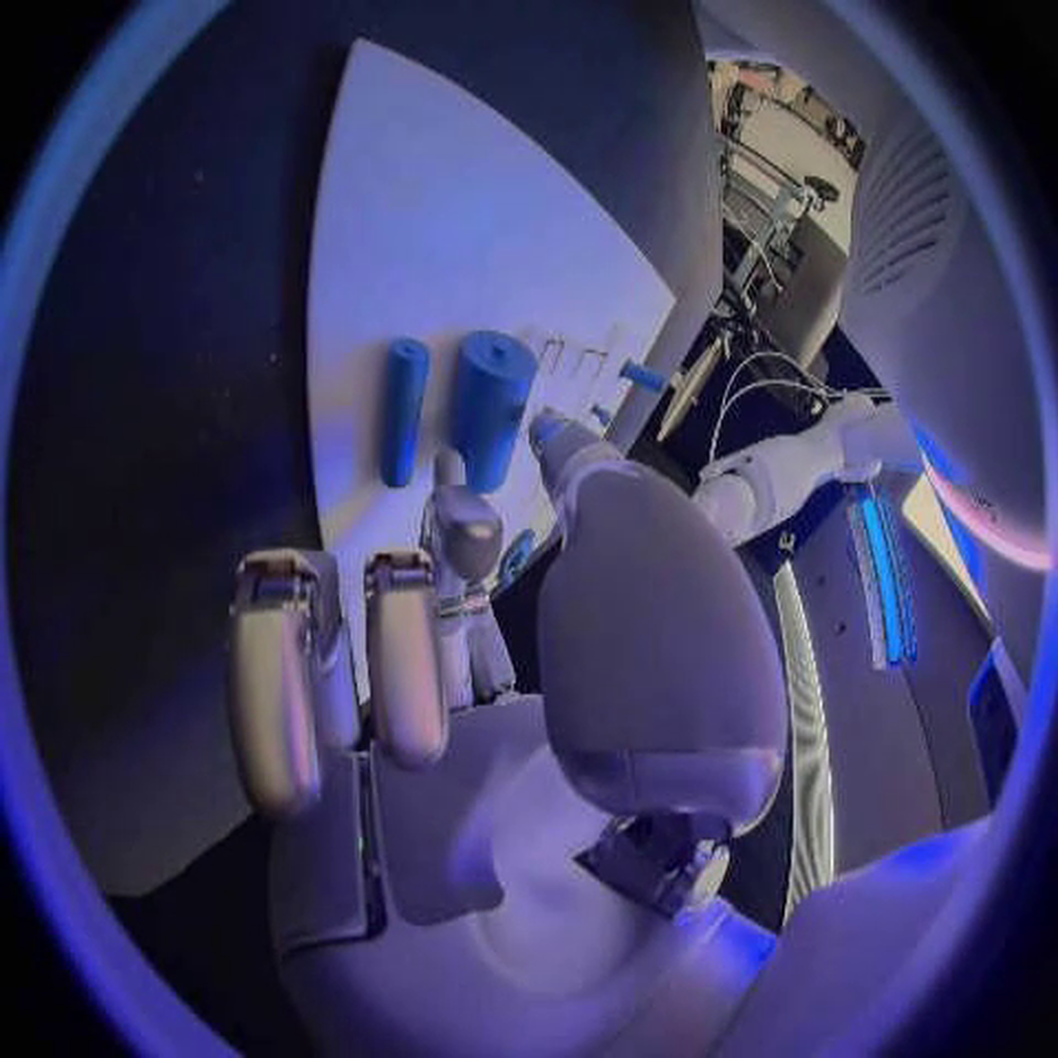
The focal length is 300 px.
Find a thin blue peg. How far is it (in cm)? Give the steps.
Position in the image: (404, 408)
Edge pixels: (398, 486), (409, 341)
Span in pixels = √((409 − 398)² + (486 − 341)²) = 145 px
True span ≈ 5.0 cm
Depth = focal length × true span ÷ span in pixels = 300 × 5.0 ÷ 145 = 10.3 cm
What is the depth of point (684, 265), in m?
0.257
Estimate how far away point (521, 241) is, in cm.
10.6
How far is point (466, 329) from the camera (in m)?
0.117
